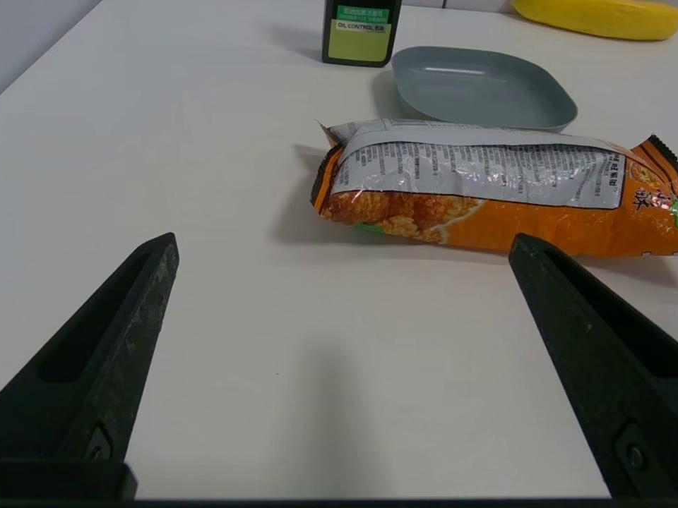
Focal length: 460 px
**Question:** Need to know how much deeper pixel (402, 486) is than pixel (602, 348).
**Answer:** 79 millimetres

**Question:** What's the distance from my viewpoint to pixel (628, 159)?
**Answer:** 243 millimetres

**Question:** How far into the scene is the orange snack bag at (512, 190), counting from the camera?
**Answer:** 234 millimetres

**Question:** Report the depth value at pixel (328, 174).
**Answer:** 241 millimetres

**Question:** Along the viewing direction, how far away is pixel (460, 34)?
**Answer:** 505 millimetres

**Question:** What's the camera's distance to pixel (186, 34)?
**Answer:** 449 millimetres

